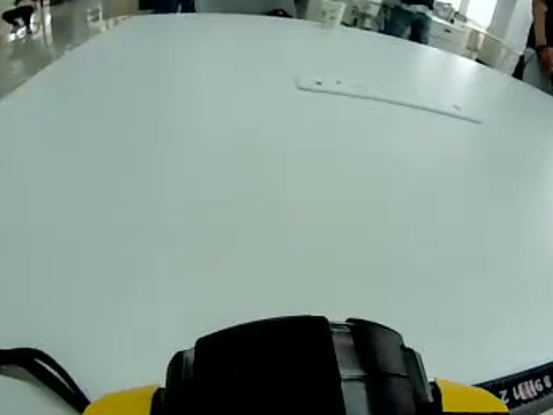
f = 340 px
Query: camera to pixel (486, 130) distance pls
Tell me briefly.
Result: Pixel (486, 130) appears at a camera distance of 17.5 inches.
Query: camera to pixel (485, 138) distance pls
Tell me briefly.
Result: Pixel (485, 138) appears at a camera distance of 16.4 inches.
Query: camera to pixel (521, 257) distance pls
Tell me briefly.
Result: Pixel (521, 257) appears at a camera distance of 9.1 inches.
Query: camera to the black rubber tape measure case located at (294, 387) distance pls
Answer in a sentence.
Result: The black rubber tape measure case located at (294, 387) appears at a camera distance of 2.7 inches.
